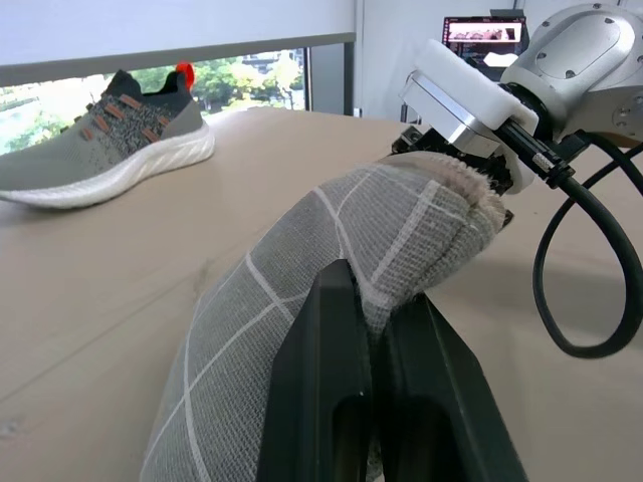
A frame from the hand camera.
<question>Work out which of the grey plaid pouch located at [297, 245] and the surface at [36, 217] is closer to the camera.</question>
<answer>The grey plaid pouch located at [297, 245]</answer>
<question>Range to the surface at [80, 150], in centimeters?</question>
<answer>35.6 cm</answer>
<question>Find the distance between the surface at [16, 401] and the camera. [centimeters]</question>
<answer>19.8 cm</answer>
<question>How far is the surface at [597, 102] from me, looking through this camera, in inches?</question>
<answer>7.9 in</answer>
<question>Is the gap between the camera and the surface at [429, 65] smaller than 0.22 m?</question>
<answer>Yes</answer>
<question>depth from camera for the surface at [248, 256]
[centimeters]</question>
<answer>13.5 cm</answer>
